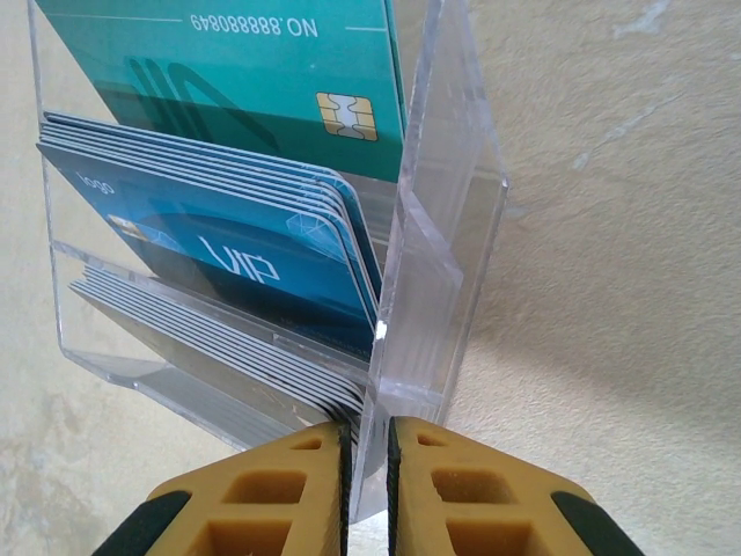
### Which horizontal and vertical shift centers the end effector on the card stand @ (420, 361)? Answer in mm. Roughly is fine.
Jog 11 mm right and 8 mm up.

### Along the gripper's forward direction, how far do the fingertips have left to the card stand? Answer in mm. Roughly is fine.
Around 16 mm to go.

